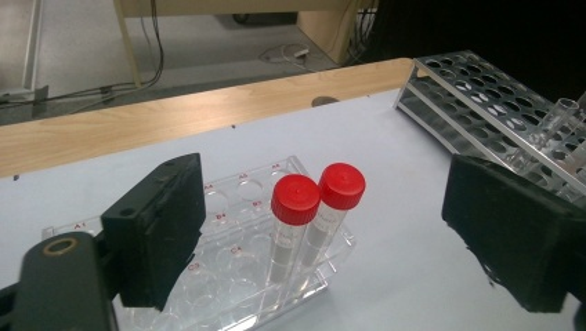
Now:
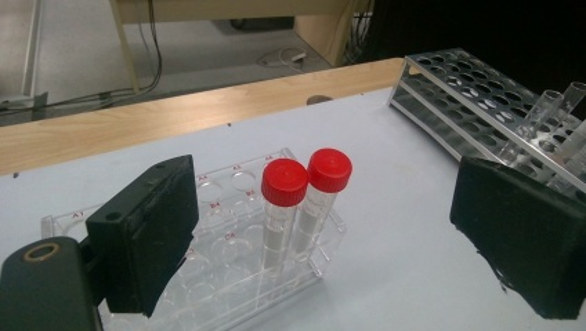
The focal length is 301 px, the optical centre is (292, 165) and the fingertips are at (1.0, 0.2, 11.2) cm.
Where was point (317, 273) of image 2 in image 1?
[323, 284]
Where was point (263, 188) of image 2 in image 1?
[273, 205]
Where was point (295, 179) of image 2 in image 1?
[306, 198]
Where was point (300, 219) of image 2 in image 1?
[309, 233]
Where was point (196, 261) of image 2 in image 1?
[202, 275]
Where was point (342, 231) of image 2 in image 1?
[351, 244]
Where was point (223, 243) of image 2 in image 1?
[228, 255]
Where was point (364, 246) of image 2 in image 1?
[370, 255]
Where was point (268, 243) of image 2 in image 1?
[276, 257]
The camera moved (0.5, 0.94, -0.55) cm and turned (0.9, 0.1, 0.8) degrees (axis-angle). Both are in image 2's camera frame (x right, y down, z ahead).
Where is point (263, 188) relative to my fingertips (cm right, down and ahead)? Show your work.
Match in image 1: (273, 205)
Lens distortion: small
Corrected for the turn = (273, 205) rotated by (-0.9, -0.1, -0.8) degrees = (273, 210)
Disparity in y = 210 − 188 = 22 px
Pixels from centre = 210 − 165 = 45 px
Depth = (focal length × move down − pixels from centre × move ahead) ÷ disparity = (301 × 0.94 − 45 × (-0.55)) ÷ 22 = (282.94 − (-24.75)) ÷ 22 = 307.69 ÷ 22 = 14.0 cm
Right of the camera = (x − centre x) × depth ÷ focal length = (263 − 292) × 14.0 ÷ 301 = -1.3 cm
Down from the camera = (y − centre y) × depth ÷ focal length = (188 − 165) × 14.0 ÷ 301 = 1.1 cm
From the fingertips = (right, down, depth) − fingertips = (-1.3, 1.1, 14.0) − (1.0, 0.2, 11.2) = (-2.3, 0.9, 2.8) cm
Would the fingertips close on that exact spot? no
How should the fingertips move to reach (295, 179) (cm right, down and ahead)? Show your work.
Match in image 1: (306, 198)
Lens distortion: small
Corrected for the turn = (306, 198) rotated by (-0.9, -0.1, -0.8) degrees = (306, 203)
Disparity in y = 203 − 179 = 24 px
Pixels from centre = 203 − 165 = 38 px
Depth = (focal length × move down − pixels from centre × move ahead) ÷ disparity = (301 × 0.94 − 38 × (-0.55)) ÷ 24 = (282.94 − (-20.9)) ÷ 24 = 303.84 ÷ 24 = 12.7 cm
Right of the camera = (x − centre x) × depth ÷ focal length = (295 − 292) × 12.7 ÷ 301 = 0.1 cm
Down from the camera = (y − centre y) × depth ÷ focal length = (179 − 165) × 12.7 ÷ 301 = 0.6 cm
From the fingertips = (right, down, depth) − fingertips = (0.1, 0.6, 12.7) − (1.0, 0.2, 11.2) = (-0.9, 0.4, 1.5) cm
Would the fingertips close on that exact spot? maybe
